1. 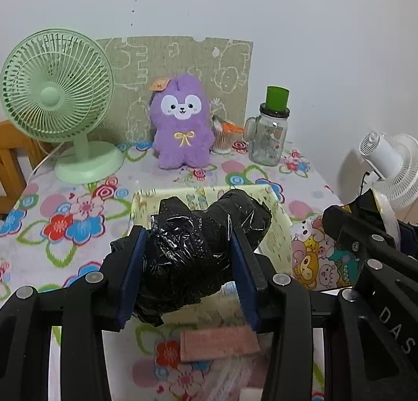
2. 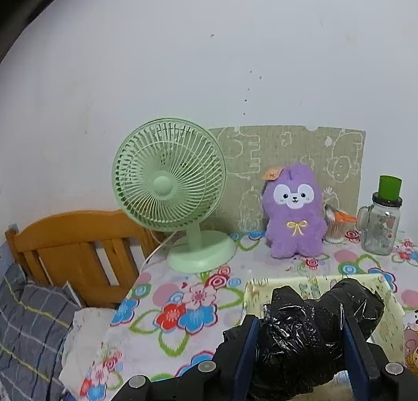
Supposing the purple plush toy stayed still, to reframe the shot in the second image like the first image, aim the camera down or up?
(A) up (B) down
(B) down
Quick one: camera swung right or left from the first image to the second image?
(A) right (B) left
(B) left
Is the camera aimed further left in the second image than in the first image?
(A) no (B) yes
(B) yes
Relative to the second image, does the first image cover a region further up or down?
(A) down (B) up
(A) down
